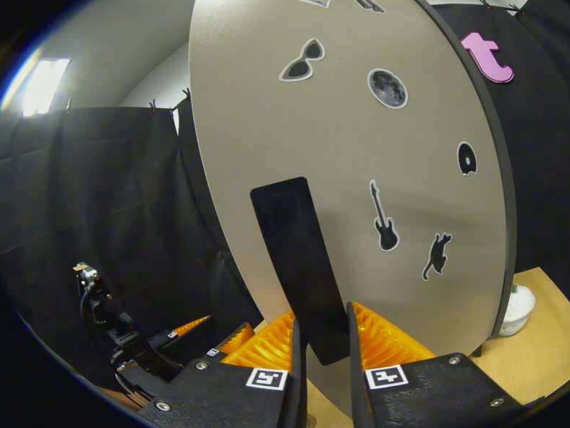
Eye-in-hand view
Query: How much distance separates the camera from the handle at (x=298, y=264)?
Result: 124mm.
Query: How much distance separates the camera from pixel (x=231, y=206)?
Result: 131mm.
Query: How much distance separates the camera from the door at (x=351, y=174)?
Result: 143mm.
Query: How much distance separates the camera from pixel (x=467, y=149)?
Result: 149mm.
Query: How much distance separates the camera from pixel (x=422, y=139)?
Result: 143mm.
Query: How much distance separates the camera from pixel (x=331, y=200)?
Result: 142mm.
